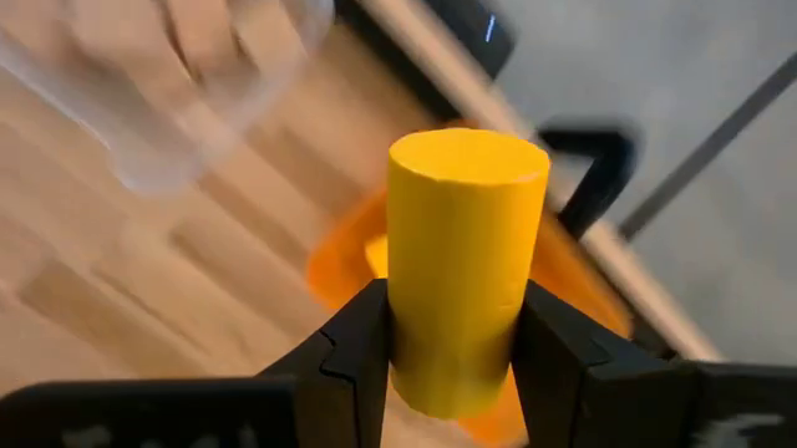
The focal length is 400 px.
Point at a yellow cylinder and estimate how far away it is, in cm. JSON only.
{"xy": [466, 173], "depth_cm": 6.7}
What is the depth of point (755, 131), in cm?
120.7
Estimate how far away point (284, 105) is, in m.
0.270
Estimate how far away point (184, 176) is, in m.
0.268
